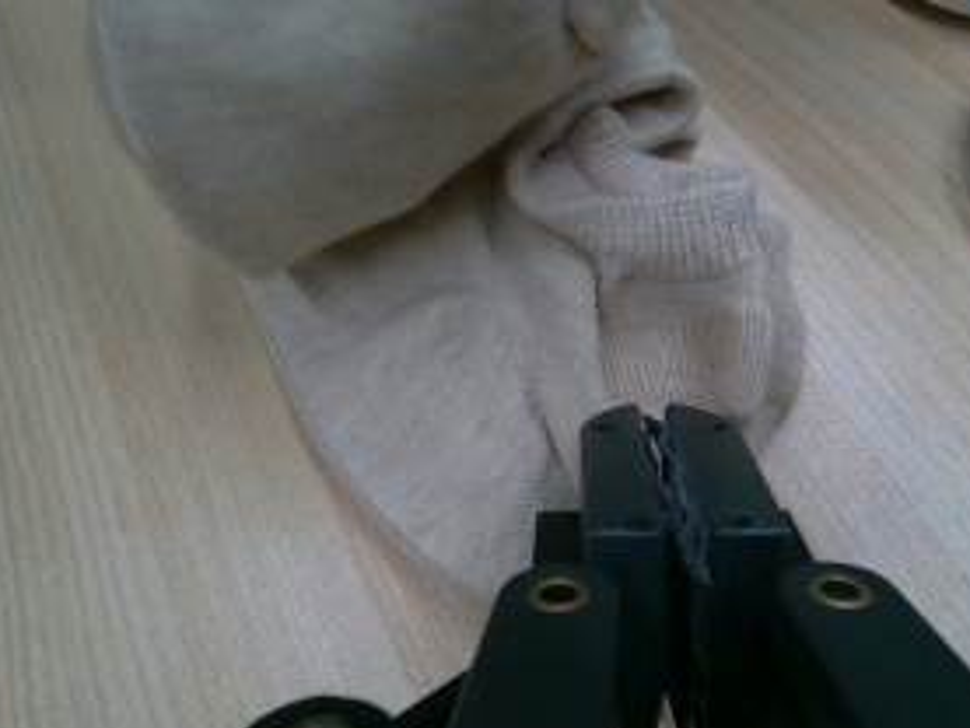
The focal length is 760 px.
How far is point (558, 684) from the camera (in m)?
0.05
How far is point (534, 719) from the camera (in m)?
0.05
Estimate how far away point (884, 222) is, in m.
0.13
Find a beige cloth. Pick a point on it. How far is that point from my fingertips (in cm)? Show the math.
Where the fingertips would meet: pixel (647, 464), depth ≈ 11.2 cm
Beige cloth: pixel (414, 152), depth ≈ 11.3 cm
Forward = object depth - fingertip depth = 11.3 - 11.2 = 0.1 cm
Right of the fingertips ≈ -3.4 cm
Down from the fingertips ≈ -4.6 cm
Distance = √(forward² + right² + down²) = √(0.1² + (-3.4)² + (-4.6)²) = 5.7 cm
